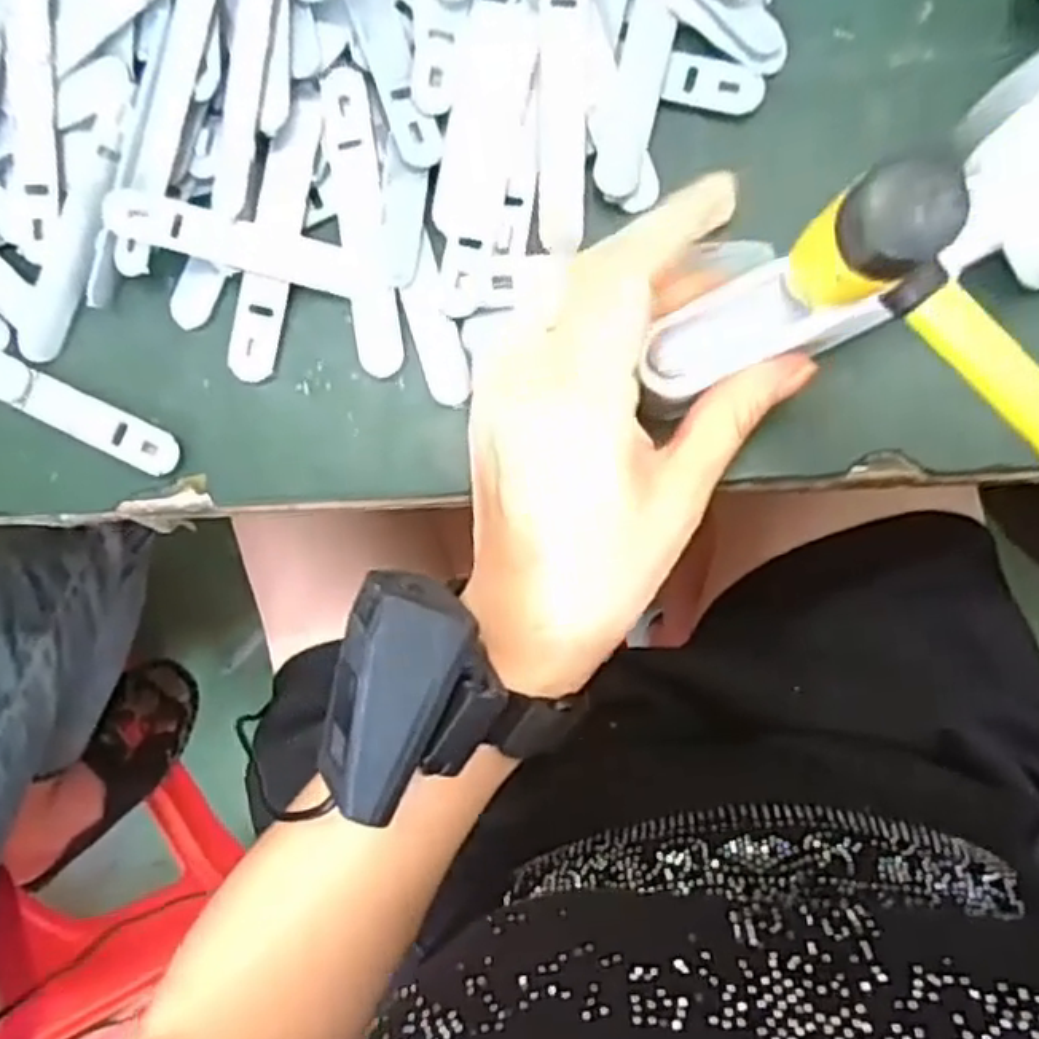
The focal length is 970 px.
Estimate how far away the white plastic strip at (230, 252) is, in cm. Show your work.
Opposite edges: (102, 218), (387, 272)
Physical span ≈ 9.6 cm
Span in pixels = √((387 - 102)² + (272 - 218)²) = 290 px
Distance from the camera = focal length × physical span / span in pixels = 970 × 9.6 / 290 = 32.1 cm
